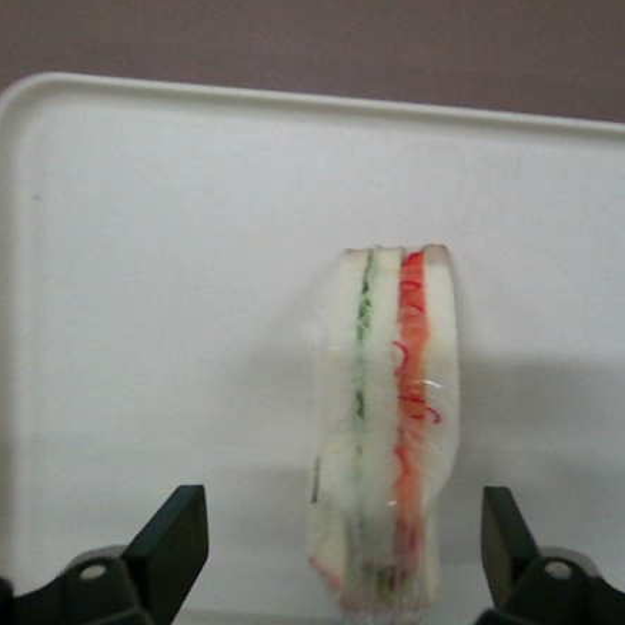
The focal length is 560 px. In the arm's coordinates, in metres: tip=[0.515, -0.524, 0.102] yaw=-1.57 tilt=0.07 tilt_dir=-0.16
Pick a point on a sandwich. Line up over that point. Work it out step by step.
Sandwich: at (383, 433)
Going straight down, the gripper lands at: (353, 464)
Gap right in the picture: about 0.010 m
Gap up in the picture: about 0.010 m
Picture right, in the arm's axes = (cos(yaw), sin(yaw)) = (cos(-1.57), sin(-1.57)) = (0.001, -1.000)
Picture up, in the arm's axes = (-sin(yaw), cos(yaw)) = (1.000, 0.001)
Move = gap right * picture right + gap up * picture up = 0.010 * (0.001, -1.000) + 0.010 * (1.000, 0.001) = (0.010, -0.010) m
Target = tip + move = (0.515, -0.524) + (0.010, -0.010) = (0.525, -0.534) m
Length of the move = sqrt(0.010^2 + (-0.010)^2) = 0.014 m
Lined up already (within 0.02 m)? 0.014 < 0.02, so yes
